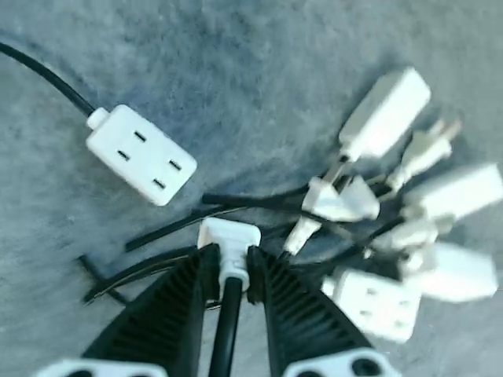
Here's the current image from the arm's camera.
What's the camera depth reading for the white plug? Measure in cm. Number only.
Answer:
13.7
I want to know how far the outlet socket is from the camera. Measure in cm. Number only.
Answer:
17.4
Find the true width of the outlet socket. Measure in cm. Number only.
Answer:
2.9
